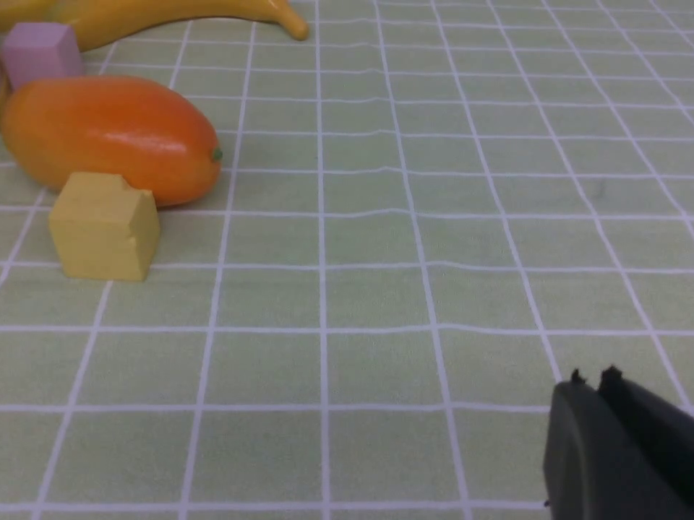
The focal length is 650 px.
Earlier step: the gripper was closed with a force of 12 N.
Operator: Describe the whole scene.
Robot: A few objects are gathered at the left side of a greenish surface marked with a grid of pale lines. They include a smooth orange-red fruit-like object, a yellow block, a small purple block and a long yellow object at the back. The rest of the surface is mostly empty, and part of a dark gripper shows at the edge.
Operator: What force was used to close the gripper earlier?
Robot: The gripper was closed with a force of 12 N.
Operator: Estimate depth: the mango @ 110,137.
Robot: ~12.0 inches.
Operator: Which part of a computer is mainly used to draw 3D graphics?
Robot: The graphics card (GPU)
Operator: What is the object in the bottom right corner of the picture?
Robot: It is a dark gripper finger with a jagged tip.
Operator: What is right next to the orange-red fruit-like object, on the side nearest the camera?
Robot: A yellow block
